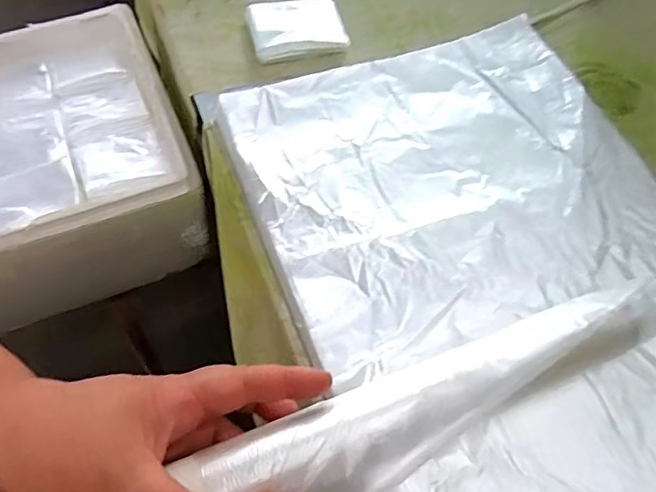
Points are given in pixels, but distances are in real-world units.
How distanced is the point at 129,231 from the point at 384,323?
263 mm

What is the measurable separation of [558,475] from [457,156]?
0.772ft

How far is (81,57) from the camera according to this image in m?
0.570

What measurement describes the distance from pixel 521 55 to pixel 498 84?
0.144 ft

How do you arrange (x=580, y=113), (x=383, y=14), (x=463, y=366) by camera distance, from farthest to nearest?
(x=383, y=14) → (x=580, y=113) → (x=463, y=366)

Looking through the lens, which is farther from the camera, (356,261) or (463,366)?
(356,261)

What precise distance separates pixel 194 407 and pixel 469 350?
15.9 cm

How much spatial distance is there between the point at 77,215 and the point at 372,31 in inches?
12.85

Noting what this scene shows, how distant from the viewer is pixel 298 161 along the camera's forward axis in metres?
0.429

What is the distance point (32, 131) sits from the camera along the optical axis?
0.514 m

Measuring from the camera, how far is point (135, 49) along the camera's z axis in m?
0.558

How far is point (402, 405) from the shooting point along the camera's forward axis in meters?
0.297

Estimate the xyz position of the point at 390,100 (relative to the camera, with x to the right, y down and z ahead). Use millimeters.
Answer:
(52, -124, 468)

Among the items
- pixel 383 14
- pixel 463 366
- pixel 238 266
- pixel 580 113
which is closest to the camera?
pixel 463 366

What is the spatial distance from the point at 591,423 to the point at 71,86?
55.3cm

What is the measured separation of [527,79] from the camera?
49.2 centimetres

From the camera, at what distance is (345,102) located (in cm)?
46.3

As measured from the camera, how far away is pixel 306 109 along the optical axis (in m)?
0.458

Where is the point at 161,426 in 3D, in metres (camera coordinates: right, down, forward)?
(-0.078, 0.085, 0.252)

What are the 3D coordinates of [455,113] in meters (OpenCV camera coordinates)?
(0.106, -0.111, 0.465)

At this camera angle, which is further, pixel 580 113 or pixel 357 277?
pixel 580 113

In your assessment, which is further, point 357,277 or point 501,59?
point 501,59

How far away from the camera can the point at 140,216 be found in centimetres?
48.3
